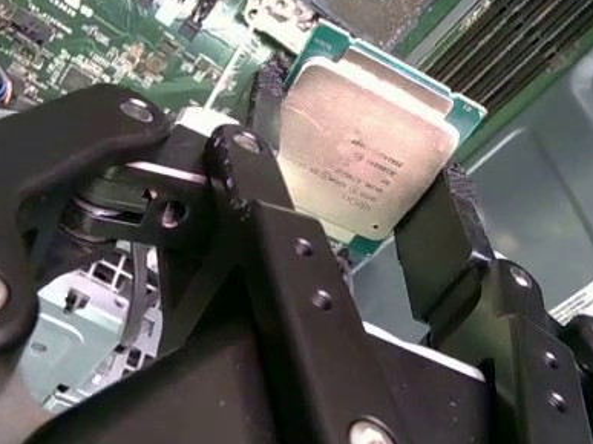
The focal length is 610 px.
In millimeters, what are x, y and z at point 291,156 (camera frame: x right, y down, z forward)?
(-1, -16, 146)

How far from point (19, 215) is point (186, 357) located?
27 mm

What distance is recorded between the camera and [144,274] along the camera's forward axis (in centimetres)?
25.8

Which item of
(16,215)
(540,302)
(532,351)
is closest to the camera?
(16,215)

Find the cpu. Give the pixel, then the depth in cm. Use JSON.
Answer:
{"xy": [366, 156], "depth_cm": 14.5}

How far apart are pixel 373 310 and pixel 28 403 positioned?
236 millimetres

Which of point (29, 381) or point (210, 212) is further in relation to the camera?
point (29, 381)

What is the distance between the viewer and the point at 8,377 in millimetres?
66

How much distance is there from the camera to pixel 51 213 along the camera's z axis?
91 mm

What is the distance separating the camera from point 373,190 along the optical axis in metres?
0.151

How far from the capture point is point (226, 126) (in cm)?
11.6

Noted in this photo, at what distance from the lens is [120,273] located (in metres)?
0.262

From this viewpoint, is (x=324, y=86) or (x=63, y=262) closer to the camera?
(x=63, y=262)

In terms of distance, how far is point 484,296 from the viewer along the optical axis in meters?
0.116

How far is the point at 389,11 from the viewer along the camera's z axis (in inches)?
9.39

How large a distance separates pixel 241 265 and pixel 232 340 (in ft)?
0.050

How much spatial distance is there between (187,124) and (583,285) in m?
0.143

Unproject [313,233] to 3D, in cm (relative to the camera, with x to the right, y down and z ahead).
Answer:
(0.3, 0.2, 9.3)
